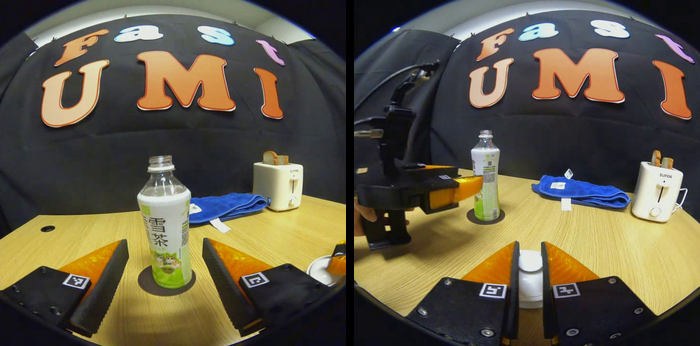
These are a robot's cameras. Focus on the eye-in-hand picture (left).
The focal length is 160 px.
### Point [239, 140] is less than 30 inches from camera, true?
yes

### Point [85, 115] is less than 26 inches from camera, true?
yes

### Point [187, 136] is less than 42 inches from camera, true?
yes

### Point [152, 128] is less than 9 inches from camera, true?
no

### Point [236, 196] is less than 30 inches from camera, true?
yes

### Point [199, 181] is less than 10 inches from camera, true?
no

